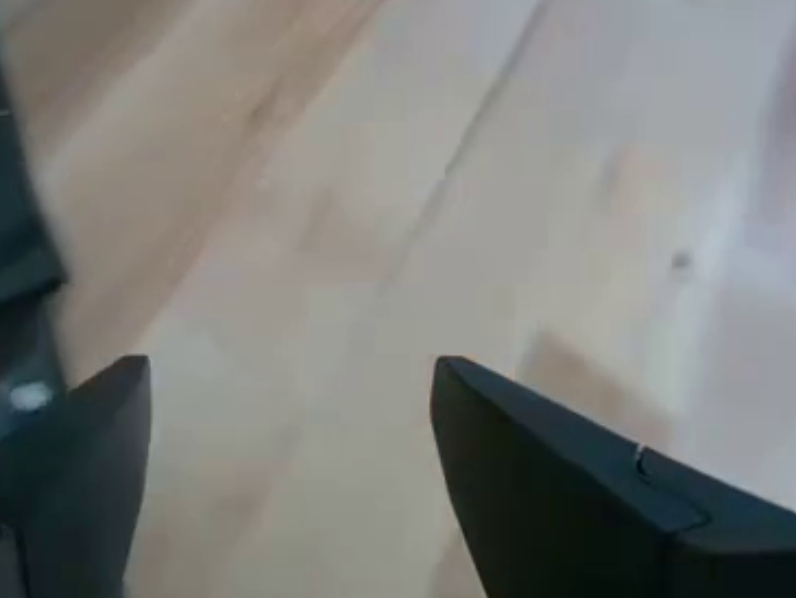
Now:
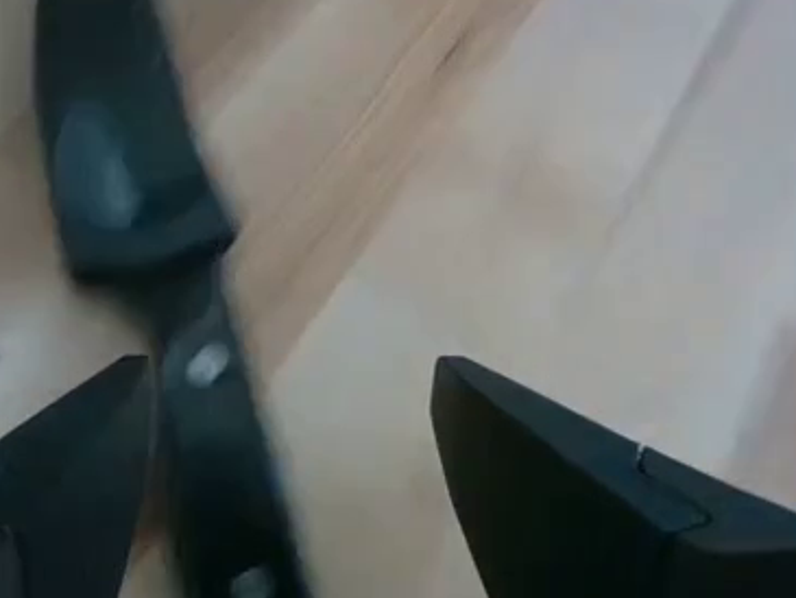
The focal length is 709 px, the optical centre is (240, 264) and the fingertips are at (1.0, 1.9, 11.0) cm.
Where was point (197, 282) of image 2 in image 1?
[28, 321]
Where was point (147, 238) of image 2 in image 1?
out of view
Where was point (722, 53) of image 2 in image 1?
[500, 99]
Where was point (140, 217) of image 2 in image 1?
out of view
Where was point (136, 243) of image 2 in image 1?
out of view
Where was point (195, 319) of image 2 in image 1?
[26, 356]
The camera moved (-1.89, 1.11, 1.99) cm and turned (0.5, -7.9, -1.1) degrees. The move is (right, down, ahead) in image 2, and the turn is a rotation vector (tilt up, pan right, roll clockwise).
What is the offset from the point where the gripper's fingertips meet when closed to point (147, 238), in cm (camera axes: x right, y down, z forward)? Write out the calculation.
In image 1: out of view, so can't triangulate
Estimated depth ≈ 12.5 cm
Right of the camera = (x - centre x) × depth / focal length = (147 - 240) × 12.5 / 709 = -1.6 cm
Down from the camera = (y - centre y) × depth / focal length = (238 - 264) × 12.5 / 709 = -0.5 cm
From the fingertips = (right, down, depth) - fingertips = (-1.6, -0.5, 12.5) - (1.0, 1.9, 11.0) = (-2.6, -2.4, 1.5) cm
If I closed now, would that point be between the fingertips? no
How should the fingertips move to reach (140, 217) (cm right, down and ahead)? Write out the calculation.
In image 1: out of view, so can't triangulate
Estimated depth ≈ 12.6 cm
Right of the camera = (x - centre x) × depth / focal length = (140 - 240) × 12.6 / 709 = -1.8 cm
Down from the camera = (y - centre y) × depth / focal length = (217 - 264) × 12.6 / 709 = -0.8 cm
From the fingertips = (right, down, depth) - fingertips = (-1.8, -0.8, 12.6) - (1.0, 1.9, 11.0) = (-2.8, -2.7, 1.6) cm
If I closed now, would that point be between the fingertips? no
